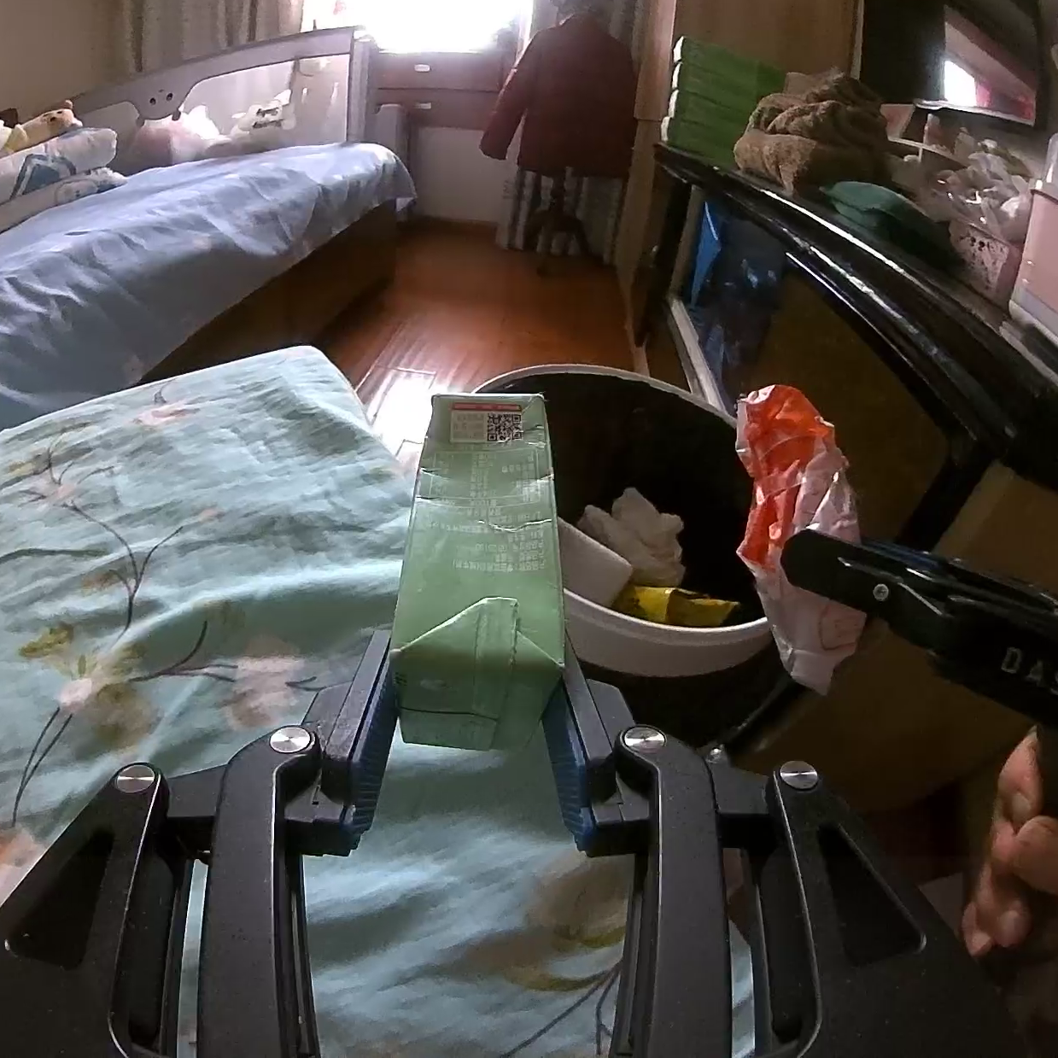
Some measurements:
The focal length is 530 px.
How wide is the green drink carton from the gripper's point of view? Measure in centimetres. Tell me briefly.

roughly 3.1 cm

From where the camera stands, is the green drink carton or the teal floral bedspread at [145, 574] closer? Tell me briefly.

The green drink carton, it seems.

